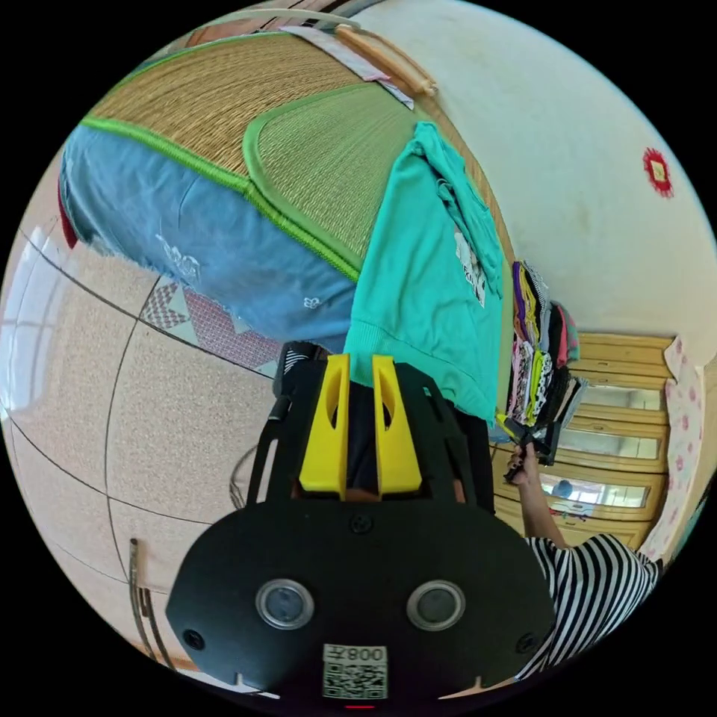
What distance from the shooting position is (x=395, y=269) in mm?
315

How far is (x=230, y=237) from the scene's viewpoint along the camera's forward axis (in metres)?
0.216

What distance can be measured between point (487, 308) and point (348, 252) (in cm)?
68.6

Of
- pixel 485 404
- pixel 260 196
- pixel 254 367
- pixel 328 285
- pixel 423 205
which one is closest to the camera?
pixel 260 196

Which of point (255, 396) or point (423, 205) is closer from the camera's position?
point (423, 205)

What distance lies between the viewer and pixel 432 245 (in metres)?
0.407

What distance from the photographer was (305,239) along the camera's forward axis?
22.9cm

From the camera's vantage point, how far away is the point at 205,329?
0.751 meters

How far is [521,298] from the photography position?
1154 millimetres

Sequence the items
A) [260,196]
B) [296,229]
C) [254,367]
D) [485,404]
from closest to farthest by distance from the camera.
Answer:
[260,196] < [296,229] < [485,404] < [254,367]

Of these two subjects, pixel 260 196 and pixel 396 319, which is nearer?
pixel 260 196

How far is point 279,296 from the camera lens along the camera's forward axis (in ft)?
1.080

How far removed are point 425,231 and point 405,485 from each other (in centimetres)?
47.9

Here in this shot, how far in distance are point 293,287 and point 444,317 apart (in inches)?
12.38

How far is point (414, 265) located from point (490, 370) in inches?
22.80

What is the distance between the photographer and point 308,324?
0.395 metres

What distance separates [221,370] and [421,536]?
1.003 metres

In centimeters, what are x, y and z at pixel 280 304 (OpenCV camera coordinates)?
(-14.5, -10.8, 35.0)

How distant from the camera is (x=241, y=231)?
0.688 ft

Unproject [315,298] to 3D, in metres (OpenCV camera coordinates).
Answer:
(-0.073, -0.106, 0.319)

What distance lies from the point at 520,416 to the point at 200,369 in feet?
5.804

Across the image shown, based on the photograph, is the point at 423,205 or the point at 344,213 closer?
the point at 344,213

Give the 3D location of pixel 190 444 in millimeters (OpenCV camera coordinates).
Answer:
(-771, 355, 718)
